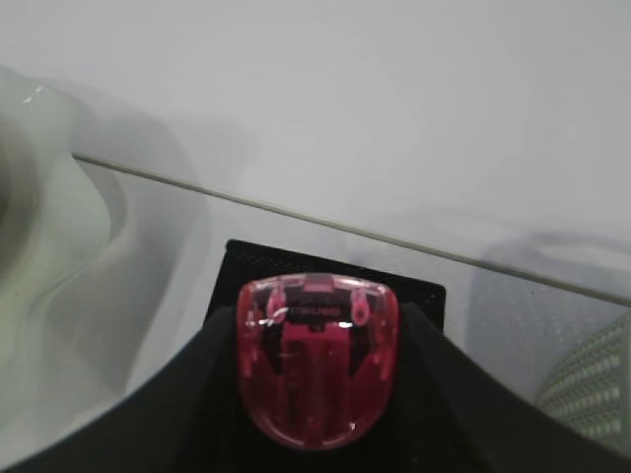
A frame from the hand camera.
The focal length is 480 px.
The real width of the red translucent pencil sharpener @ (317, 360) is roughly 3 centimetres.
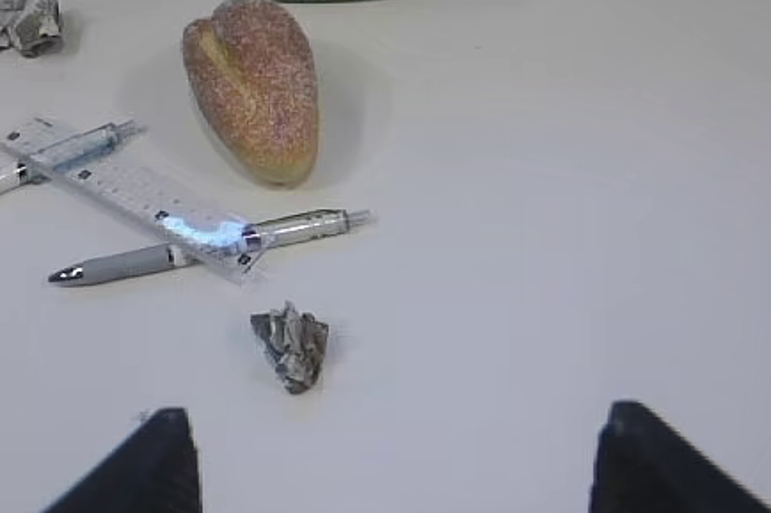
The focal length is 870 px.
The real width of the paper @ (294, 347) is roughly 3 centimetres.
